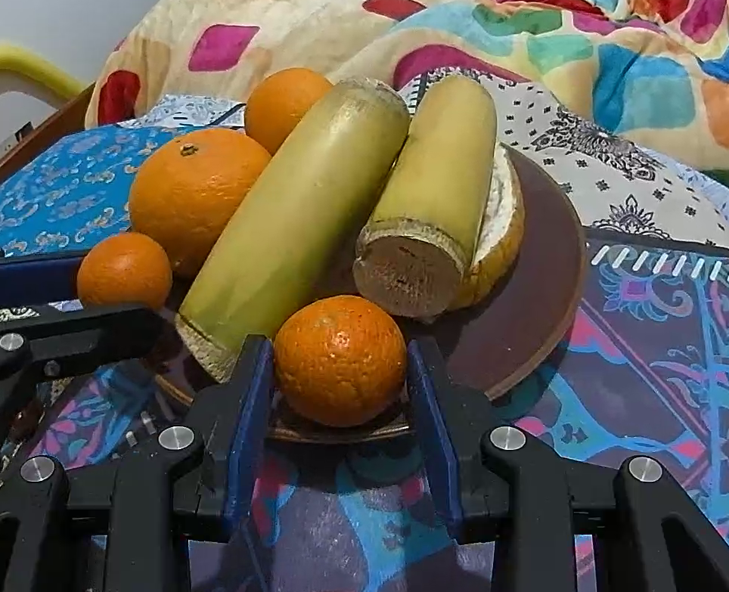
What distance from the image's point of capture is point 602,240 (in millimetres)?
196

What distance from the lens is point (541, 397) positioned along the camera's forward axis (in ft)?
0.50

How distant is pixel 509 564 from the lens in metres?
0.06

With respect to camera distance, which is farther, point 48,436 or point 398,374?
point 48,436

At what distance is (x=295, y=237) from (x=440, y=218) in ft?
0.14

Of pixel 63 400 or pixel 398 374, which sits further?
pixel 63 400

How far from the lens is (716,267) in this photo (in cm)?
17.4

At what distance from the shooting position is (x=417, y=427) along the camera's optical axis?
0.338 feet

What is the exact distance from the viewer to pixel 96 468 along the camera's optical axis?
0.07 metres

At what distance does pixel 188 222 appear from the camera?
6.19 inches

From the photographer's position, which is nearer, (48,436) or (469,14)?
(48,436)

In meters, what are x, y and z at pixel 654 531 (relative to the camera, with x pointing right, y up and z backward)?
(0.045, -0.038, -0.056)

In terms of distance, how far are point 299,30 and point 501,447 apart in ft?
1.77

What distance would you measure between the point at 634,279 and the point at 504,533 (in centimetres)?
15.2

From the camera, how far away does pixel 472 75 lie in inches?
13.97

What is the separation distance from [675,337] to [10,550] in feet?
0.69

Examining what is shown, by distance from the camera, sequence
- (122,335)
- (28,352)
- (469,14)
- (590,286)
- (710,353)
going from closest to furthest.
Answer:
(28,352) → (122,335) → (710,353) → (590,286) → (469,14)

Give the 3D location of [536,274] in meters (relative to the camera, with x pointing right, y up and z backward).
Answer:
(0.065, 0.007, -0.169)

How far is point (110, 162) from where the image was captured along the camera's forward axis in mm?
290

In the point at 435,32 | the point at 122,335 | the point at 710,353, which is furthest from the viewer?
the point at 435,32

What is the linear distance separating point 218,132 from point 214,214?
40 mm

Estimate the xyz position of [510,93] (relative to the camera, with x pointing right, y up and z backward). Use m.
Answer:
(0.125, 0.167, -0.354)

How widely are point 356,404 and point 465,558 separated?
0.193 feet
